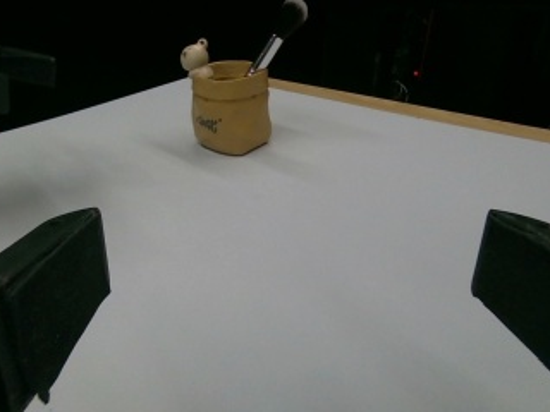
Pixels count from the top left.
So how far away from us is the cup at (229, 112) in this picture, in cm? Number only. 35.4
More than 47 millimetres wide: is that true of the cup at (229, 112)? Yes
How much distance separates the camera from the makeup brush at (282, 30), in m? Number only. 0.342
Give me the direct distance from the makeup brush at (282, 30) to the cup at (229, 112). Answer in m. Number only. 0.089
